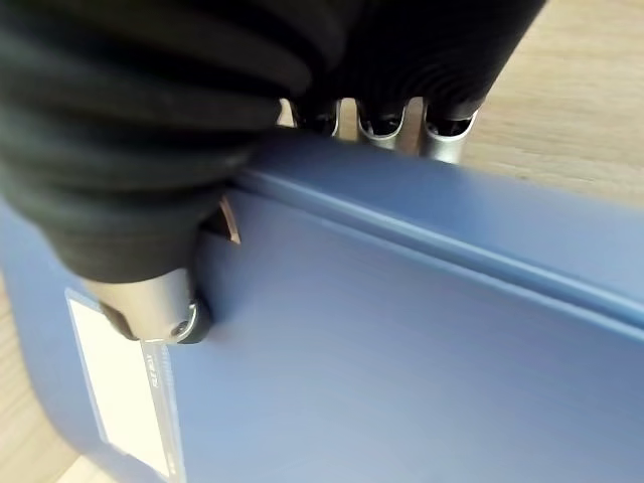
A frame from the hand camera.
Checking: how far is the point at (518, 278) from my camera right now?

approx. 0.07m

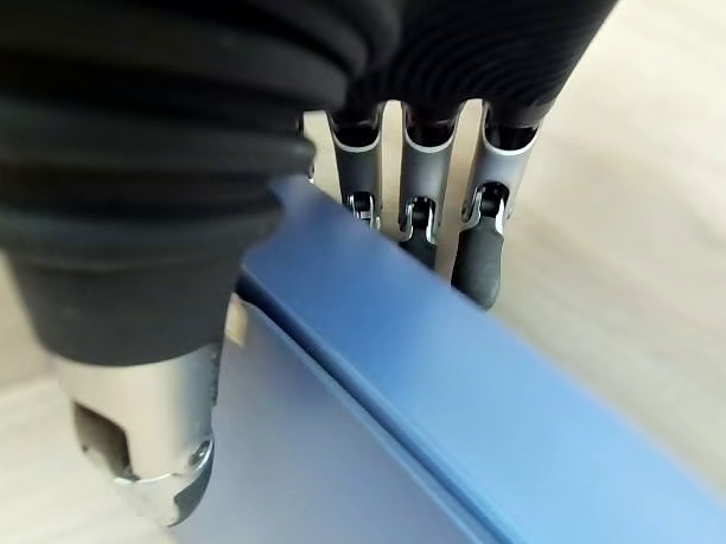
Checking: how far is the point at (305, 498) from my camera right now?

approx. 0.11m

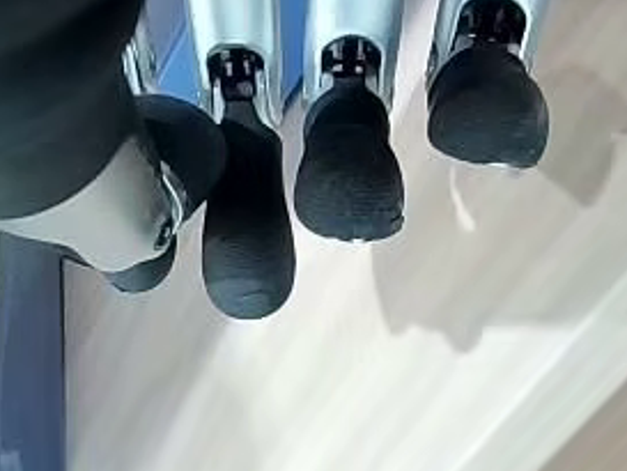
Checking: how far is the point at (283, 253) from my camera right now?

approx. 0.12m

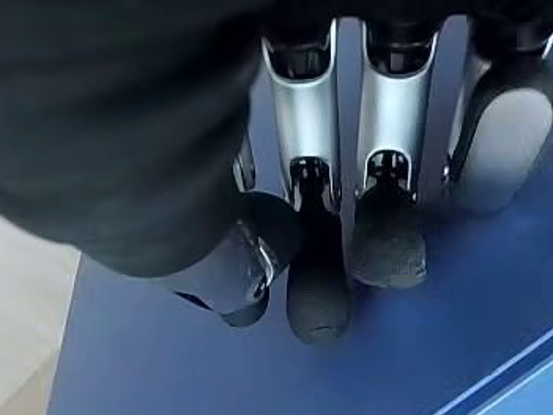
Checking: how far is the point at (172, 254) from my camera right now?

approx. 0.08m

